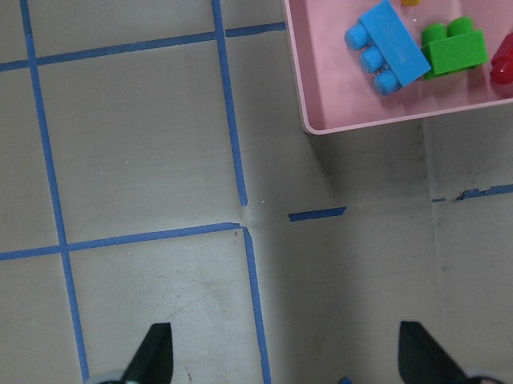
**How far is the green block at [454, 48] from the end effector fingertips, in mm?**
410

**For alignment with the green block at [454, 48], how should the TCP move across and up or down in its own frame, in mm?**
right 212 and up 194

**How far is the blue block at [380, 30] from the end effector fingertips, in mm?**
384

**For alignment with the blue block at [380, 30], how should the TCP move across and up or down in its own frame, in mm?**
right 125 and up 214

